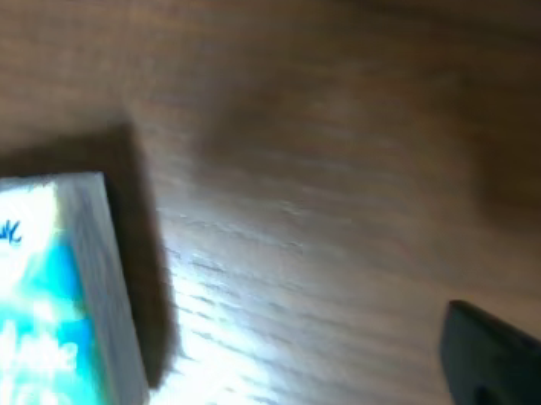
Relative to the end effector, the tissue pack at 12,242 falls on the left.
